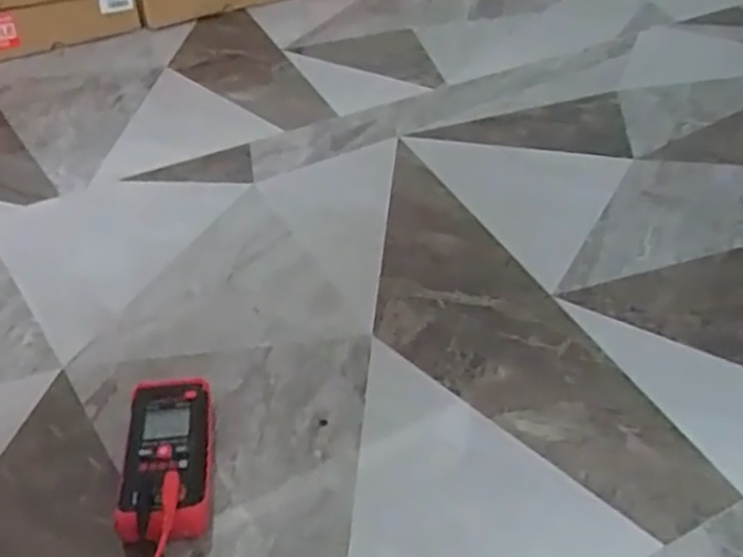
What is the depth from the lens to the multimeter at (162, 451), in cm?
53.0
